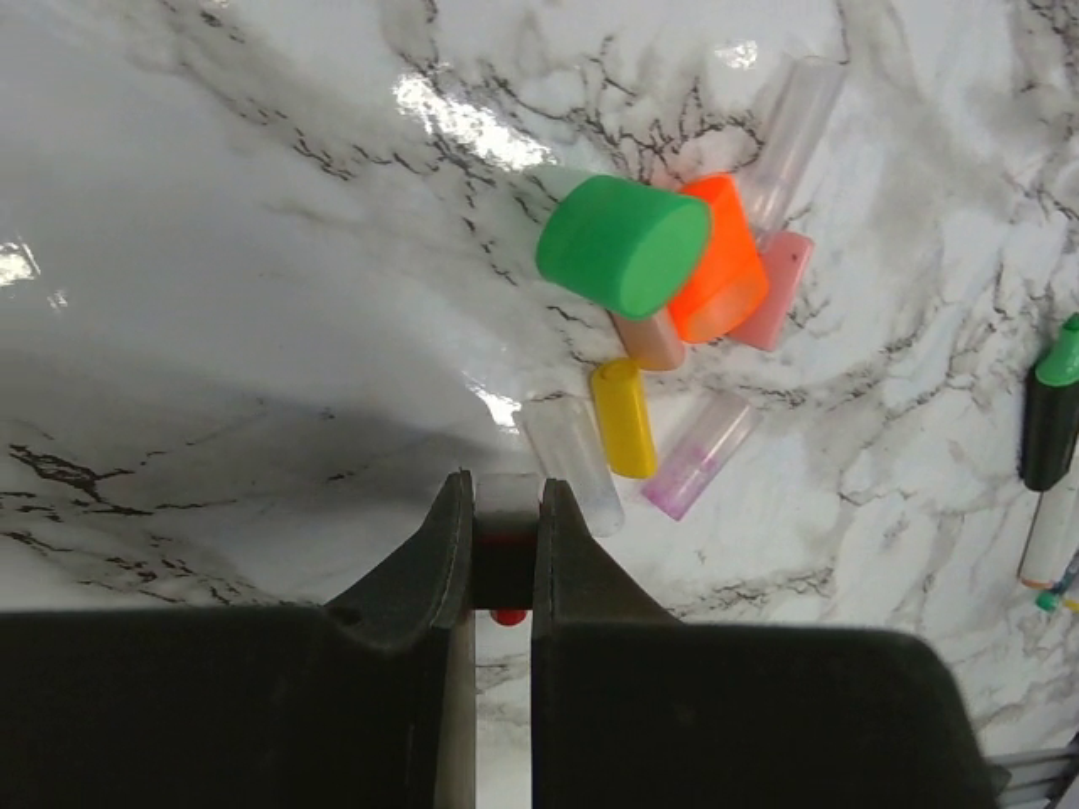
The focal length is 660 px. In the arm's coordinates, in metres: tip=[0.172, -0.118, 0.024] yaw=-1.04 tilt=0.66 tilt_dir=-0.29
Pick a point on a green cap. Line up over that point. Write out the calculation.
Green cap: at (624, 243)
Where the gripper would land: (491, 470)
Error right in the image ≈ 0.016 m
Error up in the image ≈ 0.057 m
Image right, in the arm's axes = (cos(yaw), sin(yaw)) = (cos(-1.04), sin(-1.04)) = (0.506, -0.862)
Image up, in the arm's axes = (-sin(yaw), cos(yaw)) = (0.862, 0.506)
Move = error right × image right + error up × image up = 0.016 × (0.506, -0.862) + 0.057 × (0.862, 0.506) = (0.057, 0.015) m
Target = tip + move = (0.172, -0.118) + (0.057, 0.015) = (0.229, -0.103) m
Length of the move = √(0.057² + 0.015²) = 0.059 m
Lined up already (within 0.02 m)? 0.059 ≥ 0.02, so no
